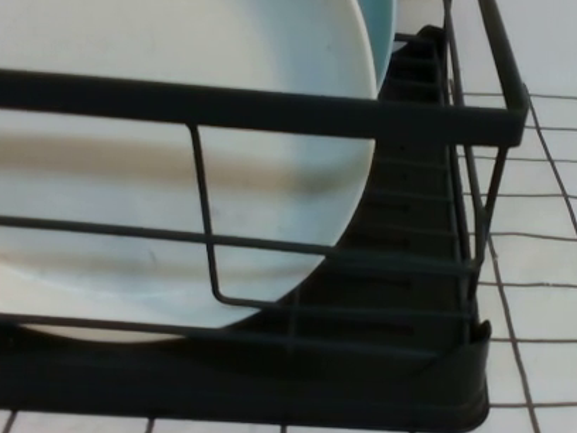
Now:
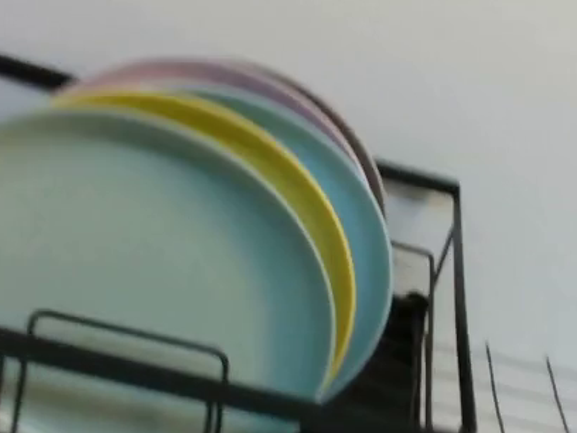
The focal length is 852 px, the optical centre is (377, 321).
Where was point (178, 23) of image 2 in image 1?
out of view
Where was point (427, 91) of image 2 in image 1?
out of view
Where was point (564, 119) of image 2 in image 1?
out of view
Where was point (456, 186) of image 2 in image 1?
out of view
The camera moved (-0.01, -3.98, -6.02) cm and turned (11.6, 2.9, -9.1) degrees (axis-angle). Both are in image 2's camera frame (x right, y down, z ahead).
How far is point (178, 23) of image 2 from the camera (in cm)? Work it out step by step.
In image 1: out of view, so can't triangulate
Depth by eye ~ 51.9 cm
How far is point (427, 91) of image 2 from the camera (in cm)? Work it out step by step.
In image 1: out of view, so can't triangulate
Depth by eye ~ 53.7 cm
